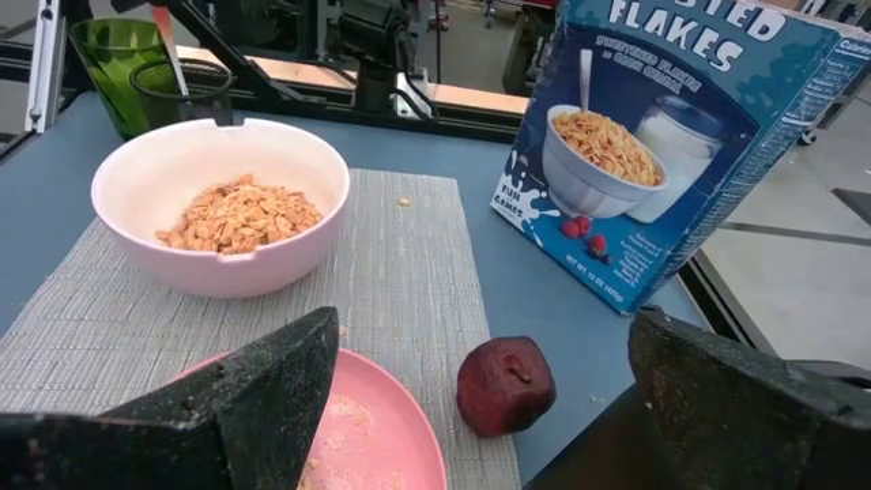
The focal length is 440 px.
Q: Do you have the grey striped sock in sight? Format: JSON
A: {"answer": false}
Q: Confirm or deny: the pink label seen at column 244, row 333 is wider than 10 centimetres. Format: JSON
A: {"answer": null}
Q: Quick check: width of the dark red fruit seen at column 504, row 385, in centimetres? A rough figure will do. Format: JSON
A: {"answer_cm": 7}
